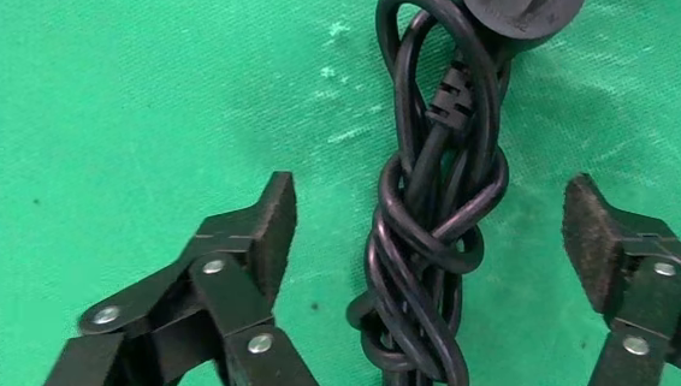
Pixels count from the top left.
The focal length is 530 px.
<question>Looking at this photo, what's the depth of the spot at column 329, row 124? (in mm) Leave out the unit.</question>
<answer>189</answer>
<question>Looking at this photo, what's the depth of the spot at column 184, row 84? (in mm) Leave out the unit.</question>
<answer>194</answer>
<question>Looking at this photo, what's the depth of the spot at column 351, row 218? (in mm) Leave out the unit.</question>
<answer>196</answer>
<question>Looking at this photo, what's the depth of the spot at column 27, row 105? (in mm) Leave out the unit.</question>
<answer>204</answer>
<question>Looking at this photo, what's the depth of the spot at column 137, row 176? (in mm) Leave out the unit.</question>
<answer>204</answer>
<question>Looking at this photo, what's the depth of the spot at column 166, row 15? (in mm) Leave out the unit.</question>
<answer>189</answer>
